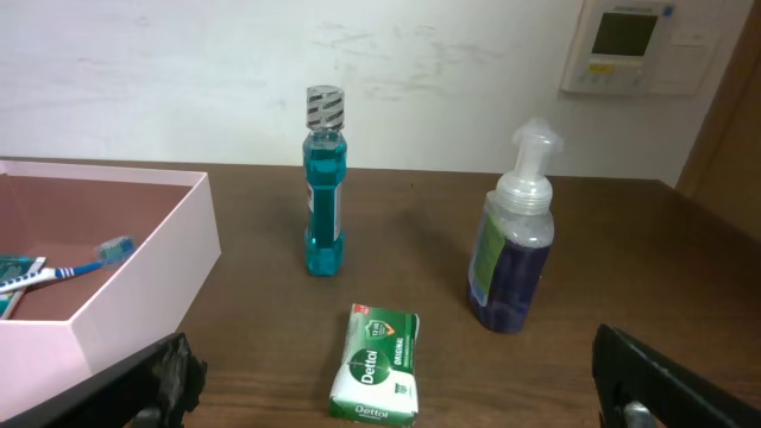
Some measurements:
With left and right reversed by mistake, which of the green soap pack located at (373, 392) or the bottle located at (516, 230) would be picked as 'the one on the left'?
the bottle
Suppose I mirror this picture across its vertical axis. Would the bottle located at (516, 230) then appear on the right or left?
left
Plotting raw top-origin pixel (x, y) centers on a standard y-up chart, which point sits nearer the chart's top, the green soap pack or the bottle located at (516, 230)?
the green soap pack
